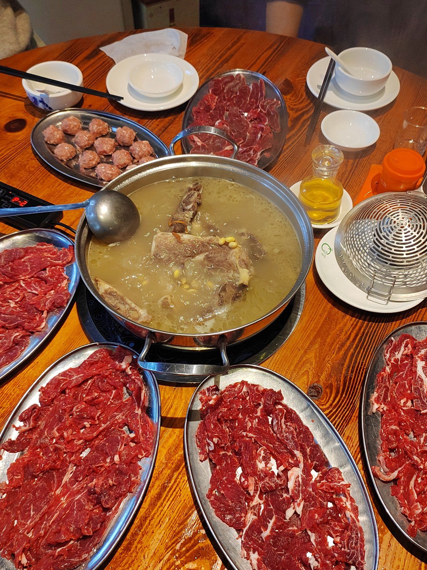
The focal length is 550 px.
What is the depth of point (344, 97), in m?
1.04
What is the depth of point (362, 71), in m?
1.03
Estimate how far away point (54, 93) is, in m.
0.99
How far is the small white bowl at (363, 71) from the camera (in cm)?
105.4
